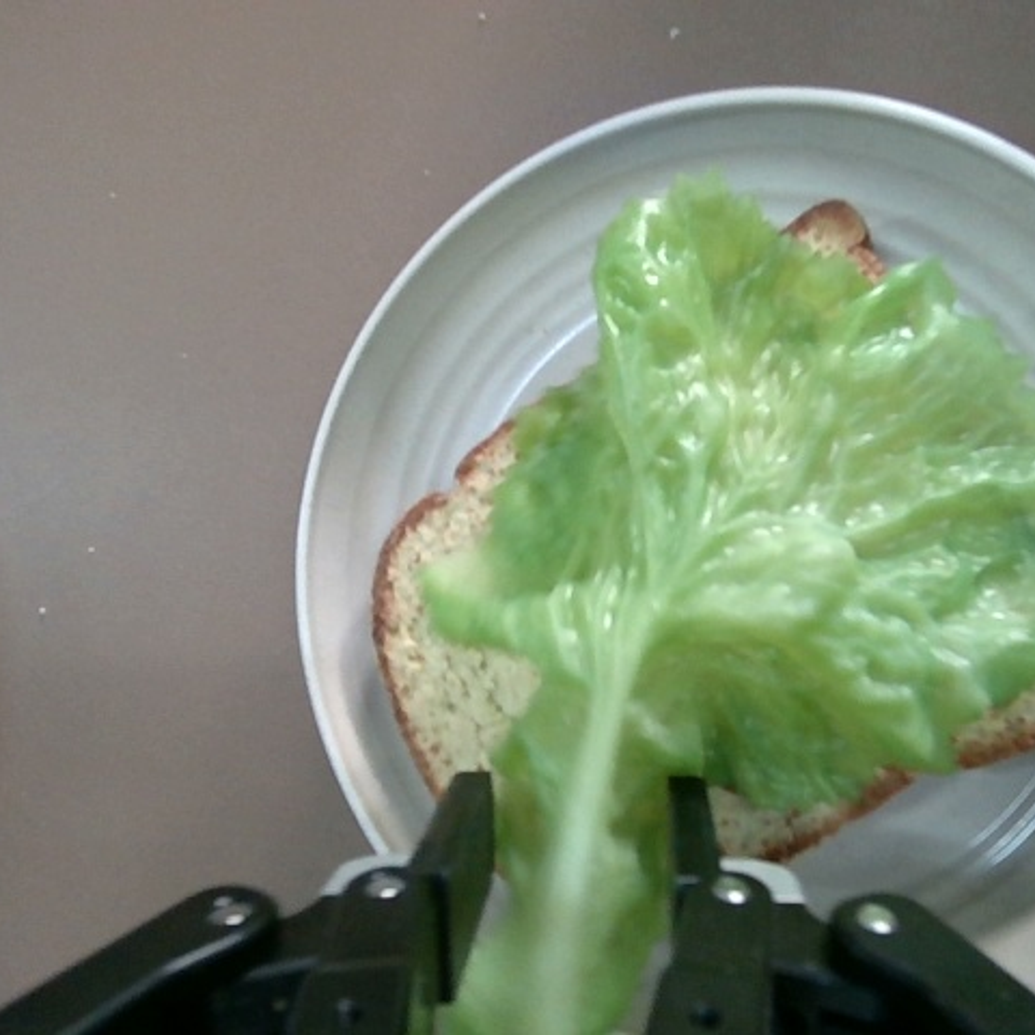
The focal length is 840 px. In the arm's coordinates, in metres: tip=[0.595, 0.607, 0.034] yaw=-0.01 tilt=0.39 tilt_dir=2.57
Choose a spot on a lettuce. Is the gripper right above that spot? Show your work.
Lettuce: at (777, 550)
Going straight down, the gripper lands at: (582, 824)
Offset right in the picture ≈ 0.041 m
Offset up in the picture ≈ 0.051 m
Picture right, in the arm's axes = (cos(yaw), sin(yaw)) = (cos(-0.01), sin(-0.01)) = (1.000, -0.010)
Picture up, in the arm's axes = (-sin(yaw), cos(yaw)) = (0.010, 1.000)
Move = offset right · picture right + offset up · picture up = 0.041 · (1.000, -0.010) + 0.051 · (0.010, 1.000) = (0.042, 0.051) m
New position = tip + move = (0.595, 0.607) + (0.042, 0.051) = (0.637, 0.658) m
Length of the move = √(0.042² + 0.051²) = 0.066 m
Lined up (within 0.02 m)? 0.066 ≥ 0.02, so no
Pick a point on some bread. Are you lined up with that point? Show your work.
Bread: at (456, 695)
Going straight down, the gripper lands at: (582, 824)
Offset right in the picture ≈ -0.036 m
Offset up in the picture ≈ 0.023 m
Picture right, in the arm's axes = (cos(yaw), sin(yaw)) = (cos(-0.01), sin(-0.01)) = (1.000, -0.010)
Picture up, in the arm's axes = (-sin(yaw), cos(yaw)) = (0.010, 1.000)
Move = offset right · picture right + offset up · picture up = -0.036 · (1.000, -0.010) + 0.023 · (0.010, 1.000) = (-0.036, 0.023) m
New position = tip + move = (0.595, 0.607) + (-0.036, 0.023) = (0.559, 0.630) m
Length of the move = √((-0.036)² + 0.023²) = 0.043 m
Lined up (within 0.02 m)? 0.043 ≥ 0.02, so no
